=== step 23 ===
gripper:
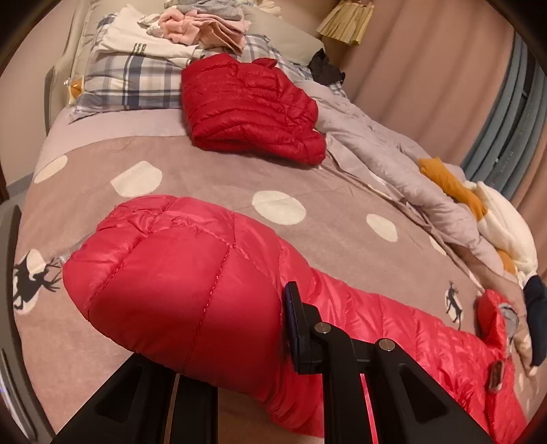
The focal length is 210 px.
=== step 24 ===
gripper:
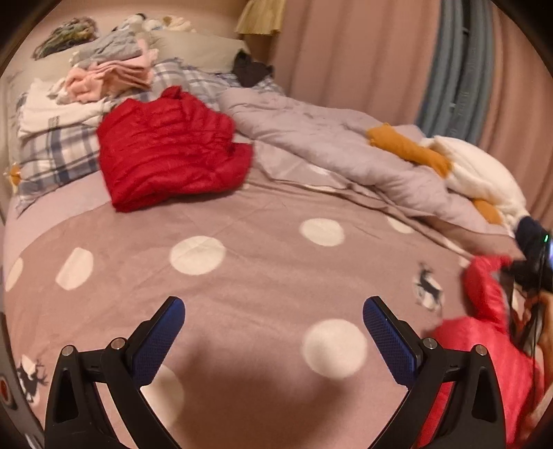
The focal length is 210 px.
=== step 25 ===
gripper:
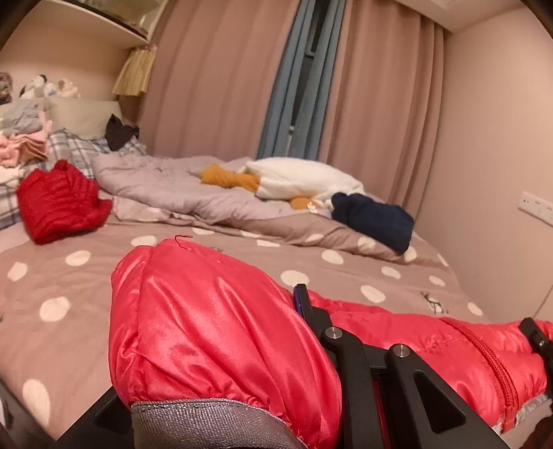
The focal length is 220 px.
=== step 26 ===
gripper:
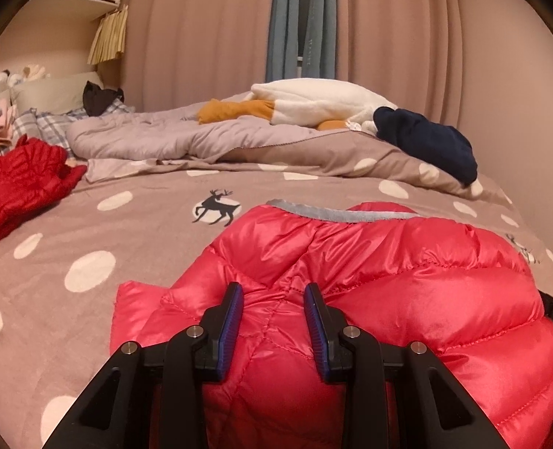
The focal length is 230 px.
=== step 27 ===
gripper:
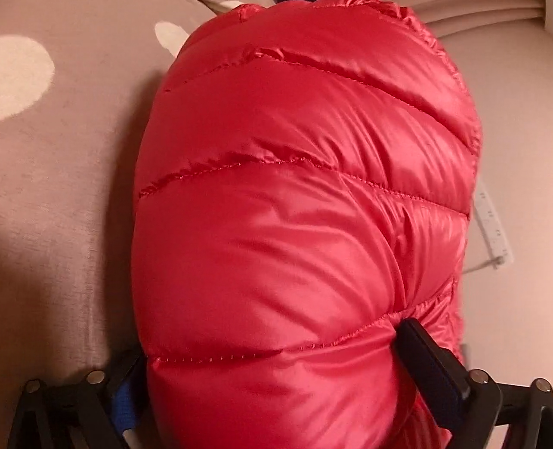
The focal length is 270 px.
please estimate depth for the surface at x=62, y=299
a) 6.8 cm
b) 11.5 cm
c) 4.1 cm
a
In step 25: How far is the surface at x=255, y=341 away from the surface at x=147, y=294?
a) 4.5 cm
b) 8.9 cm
a
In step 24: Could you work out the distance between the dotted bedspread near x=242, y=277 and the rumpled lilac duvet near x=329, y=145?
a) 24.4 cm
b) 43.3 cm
b
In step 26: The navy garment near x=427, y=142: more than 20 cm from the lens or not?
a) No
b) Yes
b
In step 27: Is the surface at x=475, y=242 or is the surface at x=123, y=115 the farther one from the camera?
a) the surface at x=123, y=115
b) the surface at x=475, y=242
b
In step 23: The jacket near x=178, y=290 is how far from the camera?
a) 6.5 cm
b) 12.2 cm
a
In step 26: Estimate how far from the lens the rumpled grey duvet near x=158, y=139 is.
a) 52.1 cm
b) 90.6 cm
a
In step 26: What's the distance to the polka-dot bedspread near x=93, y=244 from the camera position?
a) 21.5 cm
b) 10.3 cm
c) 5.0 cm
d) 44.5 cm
a
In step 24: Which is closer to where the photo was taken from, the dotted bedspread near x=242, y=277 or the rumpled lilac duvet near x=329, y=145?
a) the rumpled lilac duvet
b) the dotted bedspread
b
